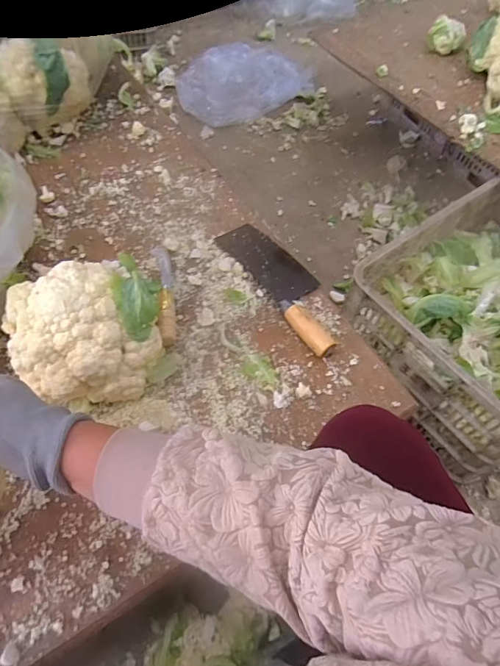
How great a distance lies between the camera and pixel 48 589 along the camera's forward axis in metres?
0.420

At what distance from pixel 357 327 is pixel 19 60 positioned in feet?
2.327

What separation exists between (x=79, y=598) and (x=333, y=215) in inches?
39.75

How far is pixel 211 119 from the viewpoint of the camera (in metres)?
1.279

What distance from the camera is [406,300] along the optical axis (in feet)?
2.768

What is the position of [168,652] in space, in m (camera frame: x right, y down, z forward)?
(-0.110, 0.434, 0.570)

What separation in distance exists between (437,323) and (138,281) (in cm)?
60.9

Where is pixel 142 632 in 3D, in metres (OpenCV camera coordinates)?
(-0.152, 0.422, 0.592)

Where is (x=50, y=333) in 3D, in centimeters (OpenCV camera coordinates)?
(-21.5, 0.0, 45.1)

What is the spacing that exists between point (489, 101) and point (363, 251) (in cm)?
43.4

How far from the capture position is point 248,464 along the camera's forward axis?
29.4cm

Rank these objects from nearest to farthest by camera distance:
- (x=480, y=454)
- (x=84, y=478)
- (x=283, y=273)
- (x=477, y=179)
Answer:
(x=84, y=478) < (x=283, y=273) < (x=480, y=454) < (x=477, y=179)

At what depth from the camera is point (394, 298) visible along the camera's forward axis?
85.7 cm

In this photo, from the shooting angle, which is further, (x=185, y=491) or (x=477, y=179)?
(x=477, y=179)

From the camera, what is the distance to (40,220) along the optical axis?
66.5 centimetres

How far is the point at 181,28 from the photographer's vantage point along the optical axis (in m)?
1.503

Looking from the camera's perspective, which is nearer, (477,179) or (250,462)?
(250,462)

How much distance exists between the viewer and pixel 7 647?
394 mm

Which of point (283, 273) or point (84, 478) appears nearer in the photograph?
point (84, 478)

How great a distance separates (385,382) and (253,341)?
7.40 inches

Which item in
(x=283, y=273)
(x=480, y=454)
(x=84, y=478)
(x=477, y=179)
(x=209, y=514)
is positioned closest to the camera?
(x=209, y=514)

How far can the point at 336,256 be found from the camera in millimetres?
1081

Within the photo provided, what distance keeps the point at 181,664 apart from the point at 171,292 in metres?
0.508
